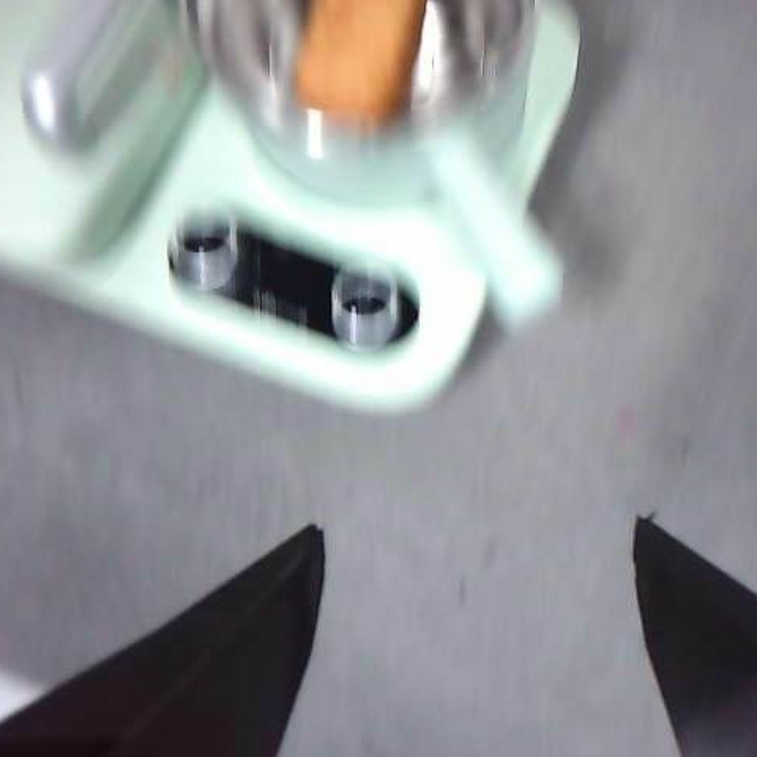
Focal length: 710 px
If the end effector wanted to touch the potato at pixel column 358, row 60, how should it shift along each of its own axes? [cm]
Left: 5.1 cm; up: 8.8 cm; forward: 23.9 cm

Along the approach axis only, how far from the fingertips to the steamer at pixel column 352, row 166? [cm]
22.4 cm

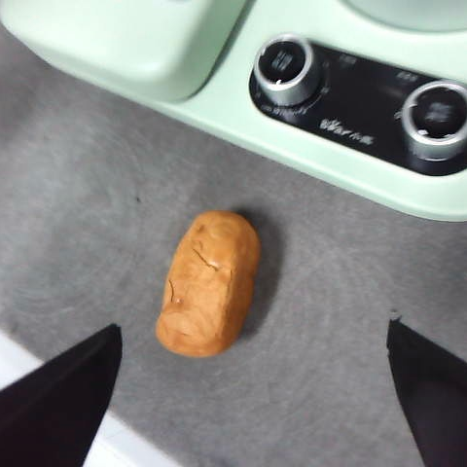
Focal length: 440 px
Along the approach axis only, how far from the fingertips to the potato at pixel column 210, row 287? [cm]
12.5 cm

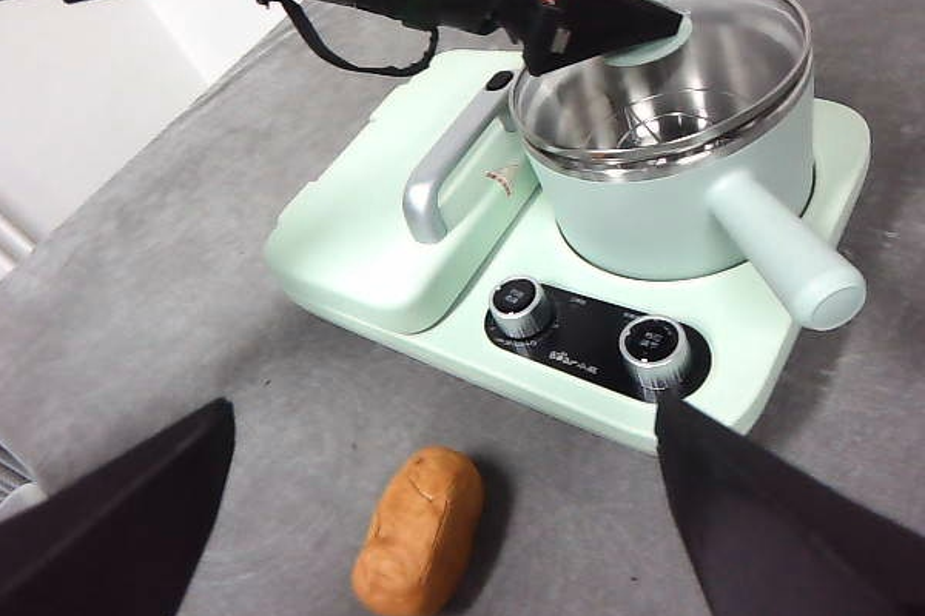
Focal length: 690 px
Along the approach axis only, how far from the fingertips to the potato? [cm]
18.2 cm

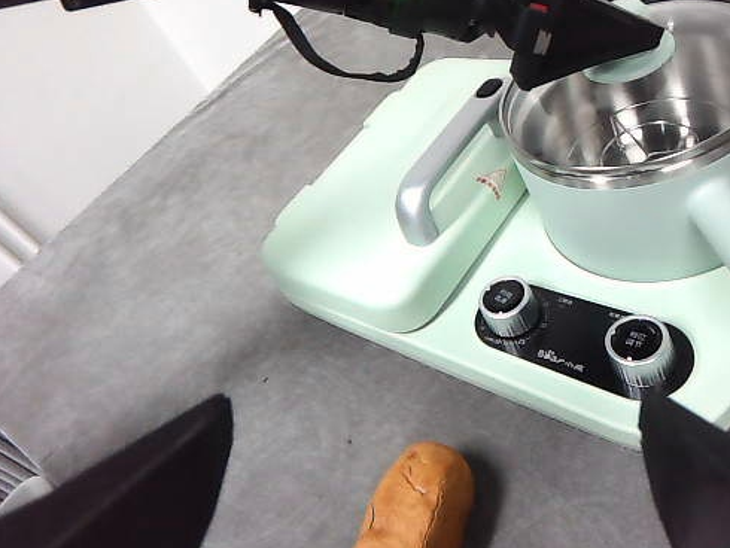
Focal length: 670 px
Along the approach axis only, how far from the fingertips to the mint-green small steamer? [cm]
23.4 cm

